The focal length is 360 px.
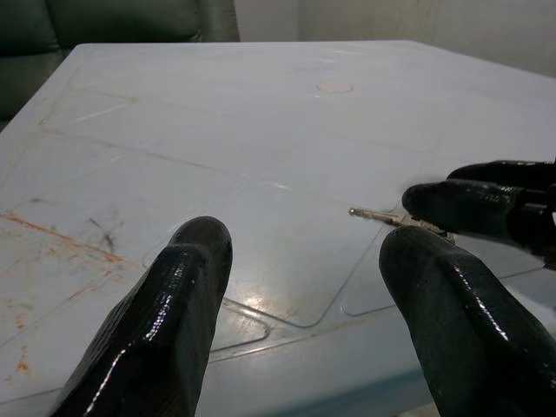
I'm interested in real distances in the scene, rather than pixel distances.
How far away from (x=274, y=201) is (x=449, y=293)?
0.624 feet

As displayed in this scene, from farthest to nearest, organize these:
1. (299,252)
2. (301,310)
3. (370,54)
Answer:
(370,54)
(299,252)
(301,310)

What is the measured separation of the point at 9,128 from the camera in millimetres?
366

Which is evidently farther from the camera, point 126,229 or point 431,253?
point 126,229

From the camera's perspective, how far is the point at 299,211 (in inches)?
9.63

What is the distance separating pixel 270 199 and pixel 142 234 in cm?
9.0

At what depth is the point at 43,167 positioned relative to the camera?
0.972 ft

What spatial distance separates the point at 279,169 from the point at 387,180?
0.288ft

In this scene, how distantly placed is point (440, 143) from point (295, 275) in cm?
23.2

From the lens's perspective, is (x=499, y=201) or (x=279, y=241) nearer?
(x=499, y=201)

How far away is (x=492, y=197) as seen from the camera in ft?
0.57

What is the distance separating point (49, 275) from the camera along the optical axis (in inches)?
7.61

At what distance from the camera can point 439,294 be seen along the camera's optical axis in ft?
0.24

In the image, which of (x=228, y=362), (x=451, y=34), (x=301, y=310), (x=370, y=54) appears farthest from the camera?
(x=451, y=34)

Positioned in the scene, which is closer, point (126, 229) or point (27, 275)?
point (27, 275)

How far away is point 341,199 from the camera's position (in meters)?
0.26

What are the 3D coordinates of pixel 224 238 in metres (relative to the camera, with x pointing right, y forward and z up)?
(-0.016, 0.100, -0.008)

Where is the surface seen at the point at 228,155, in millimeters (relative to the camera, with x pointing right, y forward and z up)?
(-48, 317, 49)

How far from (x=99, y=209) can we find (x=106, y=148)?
10.8 centimetres

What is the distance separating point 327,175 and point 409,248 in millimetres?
201

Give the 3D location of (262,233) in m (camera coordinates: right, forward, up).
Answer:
(-0.012, 0.225, -0.015)

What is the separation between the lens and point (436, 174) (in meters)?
0.29

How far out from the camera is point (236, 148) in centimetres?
32.8
